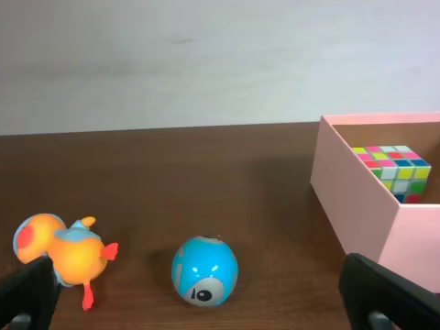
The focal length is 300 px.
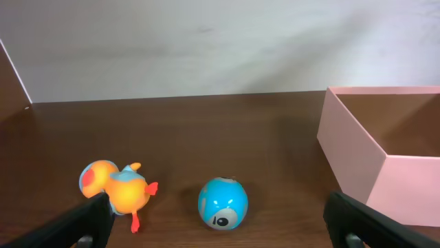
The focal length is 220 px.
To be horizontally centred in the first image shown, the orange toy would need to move right.
